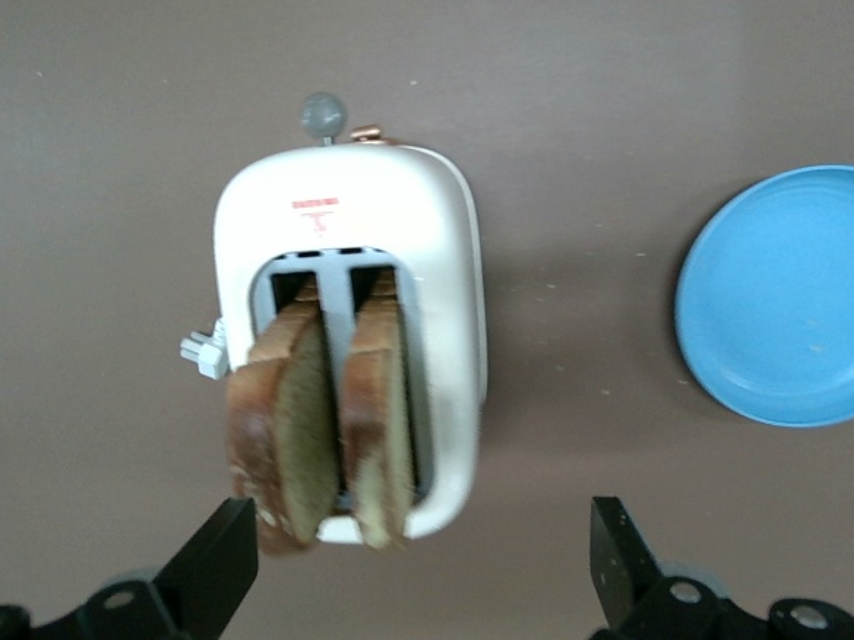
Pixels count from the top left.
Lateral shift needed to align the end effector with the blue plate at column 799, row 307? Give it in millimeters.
For the blue plate at column 799, row 307: 268 millimeters right.
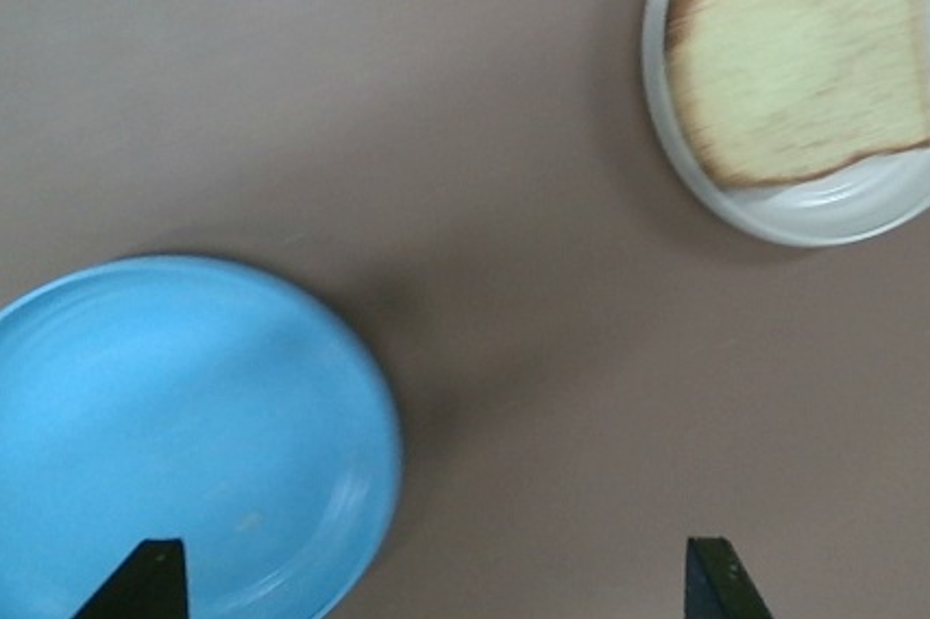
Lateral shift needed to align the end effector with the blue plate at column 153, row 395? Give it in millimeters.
For the blue plate at column 153, row 395: 142 millimeters left.
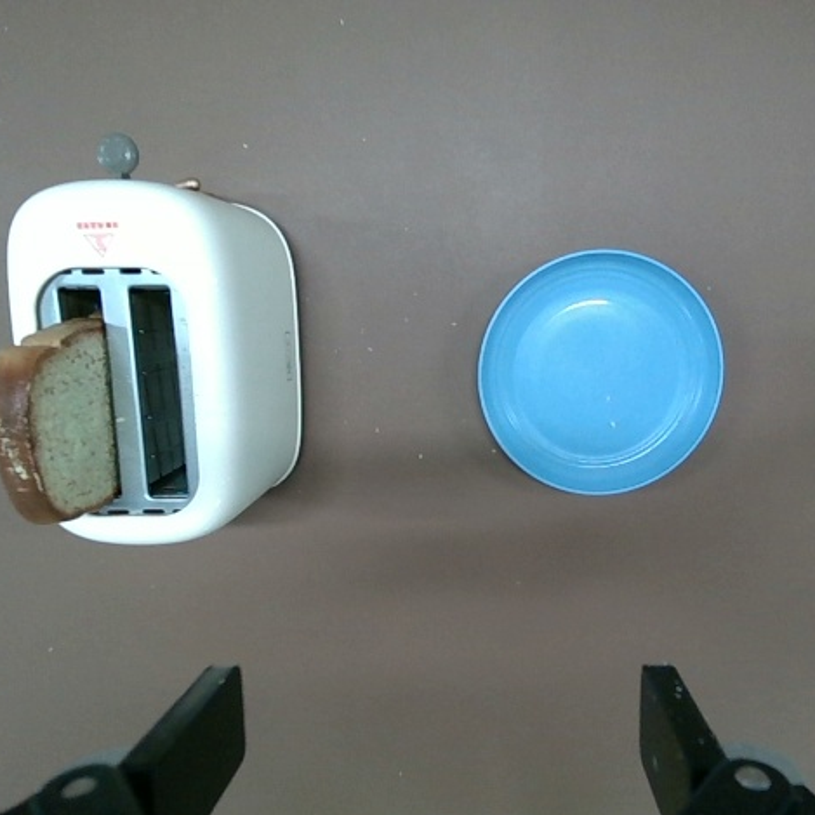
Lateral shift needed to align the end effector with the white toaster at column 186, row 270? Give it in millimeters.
For the white toaster at column 186, row 270: 165 millimeters left.
